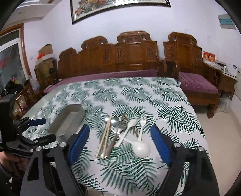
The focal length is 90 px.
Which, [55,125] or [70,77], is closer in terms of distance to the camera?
[55,125]

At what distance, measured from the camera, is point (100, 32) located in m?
1.253

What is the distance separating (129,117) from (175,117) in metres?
0.210

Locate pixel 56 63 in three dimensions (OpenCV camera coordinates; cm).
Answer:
(-158.4, -95.8, 176.7)

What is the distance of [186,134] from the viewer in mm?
271

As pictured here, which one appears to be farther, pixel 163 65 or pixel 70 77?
pixel 70 77

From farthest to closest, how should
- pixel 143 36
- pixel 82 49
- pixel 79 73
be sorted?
pixel 79 73 > pixel 82 49 > pixel 143 36

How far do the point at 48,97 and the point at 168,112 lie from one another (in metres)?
1.075

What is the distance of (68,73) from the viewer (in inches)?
68.15

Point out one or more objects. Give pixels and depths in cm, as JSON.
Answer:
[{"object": "white ladle", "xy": [142, 148], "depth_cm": 25.5}, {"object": "white plastic spoon", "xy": [132, 122], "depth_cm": 35.7}, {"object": "table", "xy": [150, 90], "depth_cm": 57.6}]

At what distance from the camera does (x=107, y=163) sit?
0.244 metres

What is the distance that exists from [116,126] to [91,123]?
118 mm

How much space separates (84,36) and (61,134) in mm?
1752

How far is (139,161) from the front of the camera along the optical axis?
234mm

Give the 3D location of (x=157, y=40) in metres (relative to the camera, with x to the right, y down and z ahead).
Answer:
(0.580, -0.944, 1.126)

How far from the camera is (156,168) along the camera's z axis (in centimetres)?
20.5

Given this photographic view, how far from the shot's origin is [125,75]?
1224 mm

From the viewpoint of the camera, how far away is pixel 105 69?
1483 mm
